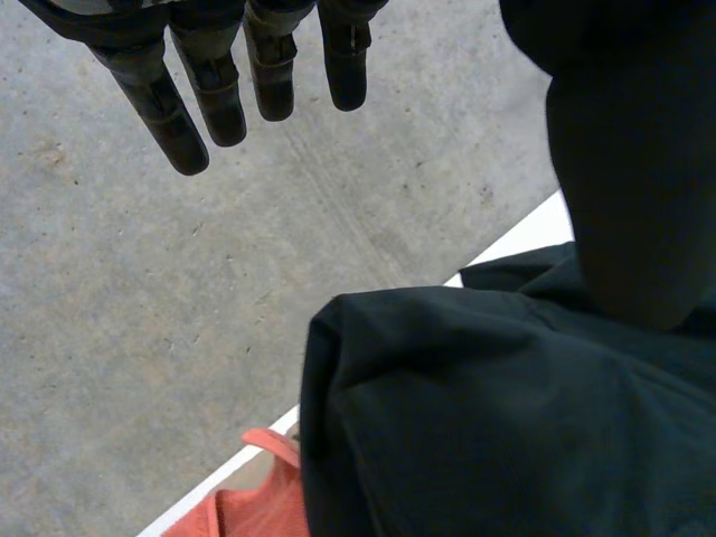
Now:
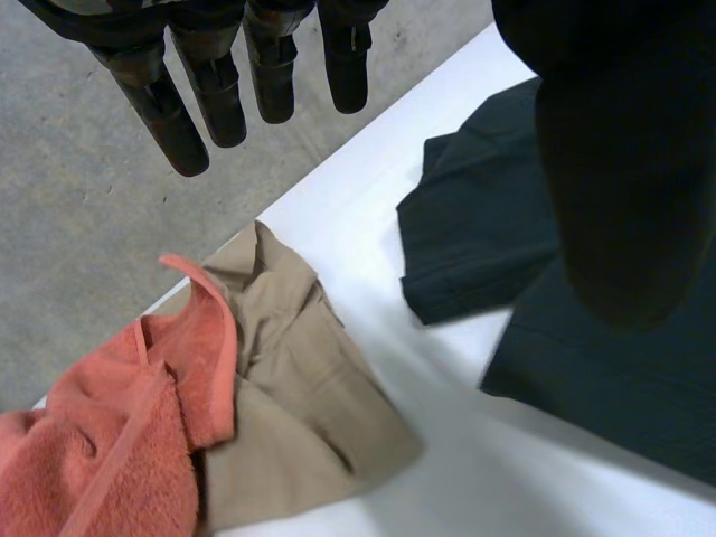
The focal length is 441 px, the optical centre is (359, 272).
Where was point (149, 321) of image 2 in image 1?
[223, 497]
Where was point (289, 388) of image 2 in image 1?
out of view
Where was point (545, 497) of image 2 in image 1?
out of view
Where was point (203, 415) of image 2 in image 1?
out of view
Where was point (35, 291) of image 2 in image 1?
[103, 447]
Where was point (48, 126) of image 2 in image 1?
[150, 278]
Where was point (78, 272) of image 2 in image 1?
[151, 426]
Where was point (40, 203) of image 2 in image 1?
[128, 352]
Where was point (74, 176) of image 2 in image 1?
[164, 325]
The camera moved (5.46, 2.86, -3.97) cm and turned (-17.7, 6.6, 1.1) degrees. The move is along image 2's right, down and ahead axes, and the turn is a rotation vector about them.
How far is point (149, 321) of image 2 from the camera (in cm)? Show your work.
In image 1: (223, 497)
Lens distortion: small
With the camera's turn undone = (223, 497) rotated by (17.7, -6.6, -1.1) degrees = (185, 353)
Shift in x = 185 - 149 = 36 px
Pixels from centre = 185 - 359 = -174 px
Depth = (focal length * move right - pixels from centre * move ahead) / shift = (441 * 5.46 - (-174) * (-3.97)) / 36 = (2407.86 - 690.78) / 36 = 1717.08 / 36 = 47.7 cm
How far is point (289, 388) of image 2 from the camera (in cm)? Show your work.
In image 1: out of view, so can't triangulate
Estimated depth ~ 32.1 cm
